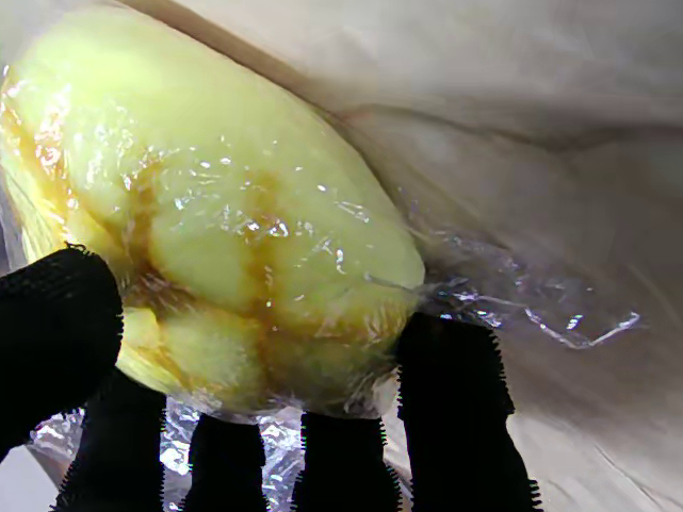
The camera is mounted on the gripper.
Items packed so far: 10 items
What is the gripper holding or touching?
A yellow, bun-like item in clear plastic
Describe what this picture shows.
Black gripper fingers are around a pale yellow, bun-like item with brown lines, wrapped in clear plastic, in front of a pale, creased surface.
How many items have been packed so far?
10 items have been packed so far.
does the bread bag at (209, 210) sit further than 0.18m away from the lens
no
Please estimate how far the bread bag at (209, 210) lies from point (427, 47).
0.040m
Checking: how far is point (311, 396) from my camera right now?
0.115m
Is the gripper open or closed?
The gripper is partly closed, with its fingers around an object.
